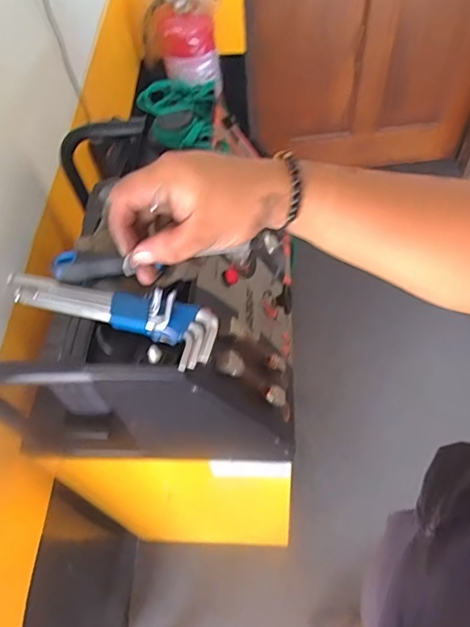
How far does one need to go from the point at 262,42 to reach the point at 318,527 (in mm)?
1362

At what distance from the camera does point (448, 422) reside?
137.0cm

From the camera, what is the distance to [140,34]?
4.287 ft

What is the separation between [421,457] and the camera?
1326mm

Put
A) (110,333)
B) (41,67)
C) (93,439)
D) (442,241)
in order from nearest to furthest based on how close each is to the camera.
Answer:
(442,241), (110,333), (93,439), (41,67)

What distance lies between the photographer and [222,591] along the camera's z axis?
3.628ft

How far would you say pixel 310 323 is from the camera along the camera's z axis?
51.66 inches

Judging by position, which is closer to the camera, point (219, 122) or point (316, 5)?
point (219, 122)

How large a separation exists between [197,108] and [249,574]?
1.02 metres

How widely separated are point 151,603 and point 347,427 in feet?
2.17

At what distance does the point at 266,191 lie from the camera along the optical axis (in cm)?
34.0

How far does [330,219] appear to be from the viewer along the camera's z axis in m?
0.35

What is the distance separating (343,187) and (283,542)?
3.429 feet

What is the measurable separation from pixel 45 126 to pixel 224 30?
0.83 m

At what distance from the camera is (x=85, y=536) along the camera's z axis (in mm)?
1100

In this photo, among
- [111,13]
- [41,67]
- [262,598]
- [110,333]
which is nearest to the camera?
[110,333]

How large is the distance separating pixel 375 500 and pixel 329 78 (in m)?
1.33

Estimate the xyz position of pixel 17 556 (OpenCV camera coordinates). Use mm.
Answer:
(-313, 349, 694)

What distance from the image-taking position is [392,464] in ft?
4.29

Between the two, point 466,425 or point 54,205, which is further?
point 466,425

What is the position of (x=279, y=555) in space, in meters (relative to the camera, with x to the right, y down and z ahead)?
(0.109, 0.587, 1.174)

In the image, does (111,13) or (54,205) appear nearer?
(54,205)

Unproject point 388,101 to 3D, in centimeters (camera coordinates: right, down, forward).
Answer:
(58.4, -80.4, 183.3)
